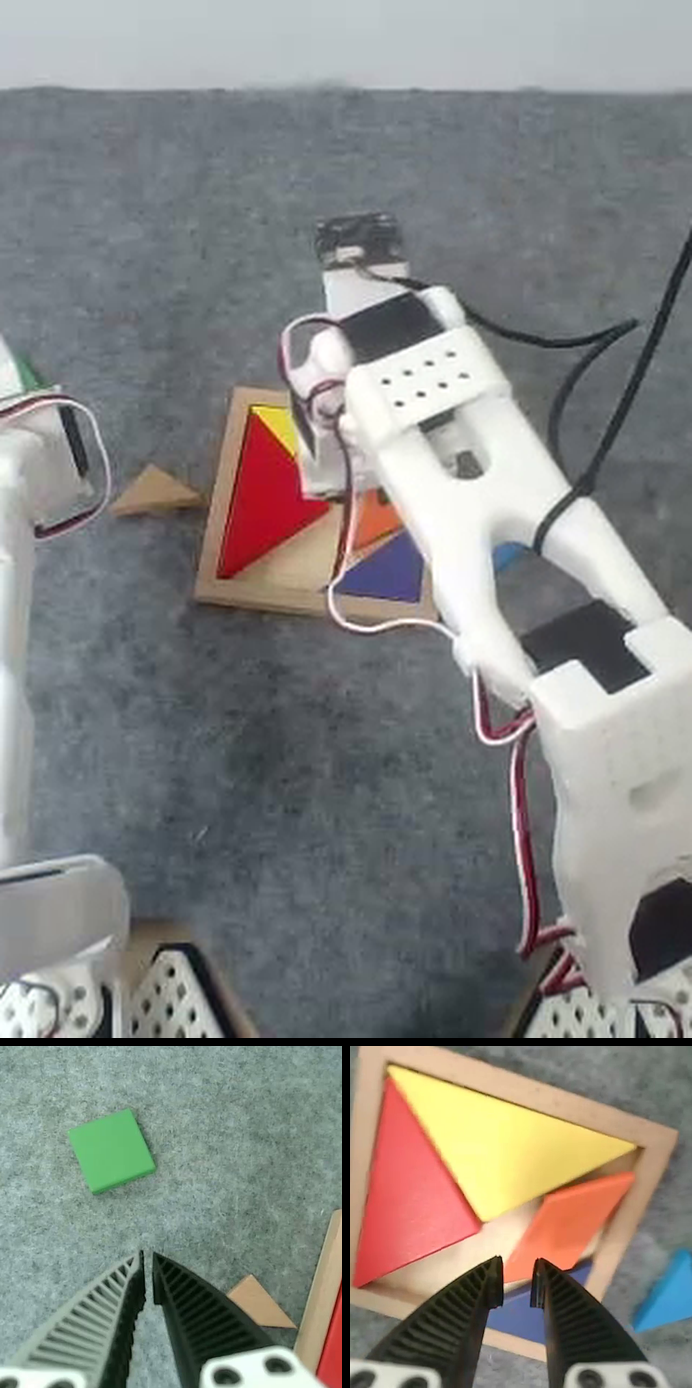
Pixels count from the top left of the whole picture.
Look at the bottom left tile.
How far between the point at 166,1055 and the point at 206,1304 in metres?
0.151

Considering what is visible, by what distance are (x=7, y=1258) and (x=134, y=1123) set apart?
0.094m

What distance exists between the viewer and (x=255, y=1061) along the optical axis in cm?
19.4

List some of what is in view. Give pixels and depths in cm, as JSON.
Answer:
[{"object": "tan triangle", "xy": [258, 1304], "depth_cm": 16.6}, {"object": "green square", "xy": [110, 1149], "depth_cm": 17.2}]

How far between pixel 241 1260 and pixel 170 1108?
9.1 centimetres

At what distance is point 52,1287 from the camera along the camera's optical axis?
16.8 cm

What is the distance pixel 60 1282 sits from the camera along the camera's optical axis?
0.169 meters

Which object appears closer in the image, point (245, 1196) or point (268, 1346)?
point (268, 1346)

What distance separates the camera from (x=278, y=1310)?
16.7cm

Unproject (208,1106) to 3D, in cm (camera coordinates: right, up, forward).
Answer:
(2.1, 6.1, 18.7)

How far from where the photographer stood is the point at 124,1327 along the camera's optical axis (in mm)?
96

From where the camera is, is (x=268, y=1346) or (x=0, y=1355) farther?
(x=0, y=1355)

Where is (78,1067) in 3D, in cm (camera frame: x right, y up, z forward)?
(-5.1, 8.4, 18.9)

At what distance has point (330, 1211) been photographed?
180 mm

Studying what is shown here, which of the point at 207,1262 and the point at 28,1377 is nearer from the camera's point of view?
the point at 28,1377

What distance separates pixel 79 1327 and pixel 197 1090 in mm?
146

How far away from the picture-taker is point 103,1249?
0.172 meters

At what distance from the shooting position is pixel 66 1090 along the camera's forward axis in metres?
0.186
